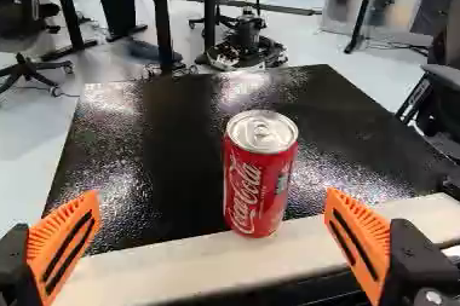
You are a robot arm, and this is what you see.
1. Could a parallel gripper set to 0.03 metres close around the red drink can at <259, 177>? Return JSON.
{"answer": false}
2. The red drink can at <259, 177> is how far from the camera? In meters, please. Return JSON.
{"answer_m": 0.213}
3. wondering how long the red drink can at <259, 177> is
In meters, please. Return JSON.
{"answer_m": 0.111}
